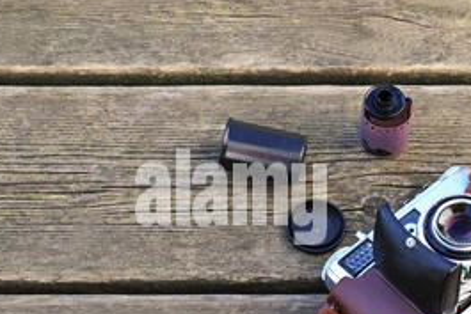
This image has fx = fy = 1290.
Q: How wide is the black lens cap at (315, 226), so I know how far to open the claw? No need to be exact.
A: 0.03 meters
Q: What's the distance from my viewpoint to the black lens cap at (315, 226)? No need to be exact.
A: 0.74 meters
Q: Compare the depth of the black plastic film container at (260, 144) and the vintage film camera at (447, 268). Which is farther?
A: The black plastic film container
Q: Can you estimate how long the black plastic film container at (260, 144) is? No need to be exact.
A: 0.05 meters
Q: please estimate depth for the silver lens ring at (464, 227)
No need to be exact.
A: 0.67 meters
